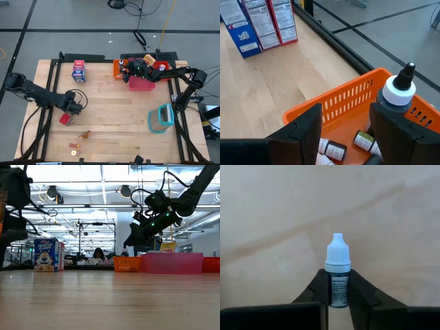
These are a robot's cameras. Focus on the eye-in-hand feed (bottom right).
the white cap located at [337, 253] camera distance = 0.09 meters
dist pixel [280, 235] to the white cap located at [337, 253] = 0.07 meters
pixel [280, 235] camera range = 0.14 meters
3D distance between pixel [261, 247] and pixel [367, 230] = 0.10 meters
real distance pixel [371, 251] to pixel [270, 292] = 0.10 meters
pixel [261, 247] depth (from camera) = 0.15 meters
